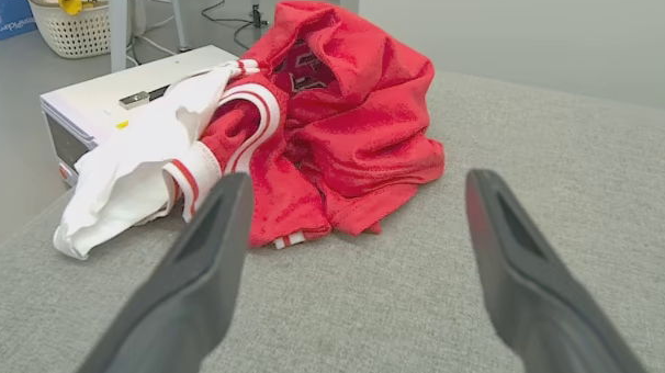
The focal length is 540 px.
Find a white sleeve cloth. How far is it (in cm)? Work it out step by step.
Location: (126, 190)
Edge pixels: (57, 248), (222, 92)
Size in pixels = sqrt((222 - 57)^2 + (248 - 92)^2) = 227 px
Physical size ≈ 11.5 cm
Distance from the camera = focal length * physical size / size in pixels = 540 * 11.5 / 227 = 27.4 cm
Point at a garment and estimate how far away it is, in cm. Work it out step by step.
Location: (317, 127)
Edge pixels: (229, 84), (401, 204)
Size in pixels = sqrt((401 - 229)^2 + (204 - 84)^2) = 210 px
Physical size ≈ 11.3 cm
Distance from the camera = focal length * physical size / size in pixels = 540 * 11.3 / 210 = 29.1 cm
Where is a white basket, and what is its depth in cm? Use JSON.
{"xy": [72, 31], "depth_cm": 118.9}
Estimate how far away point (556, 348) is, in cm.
7.1
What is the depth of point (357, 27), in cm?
31.8
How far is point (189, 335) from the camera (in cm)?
7.7
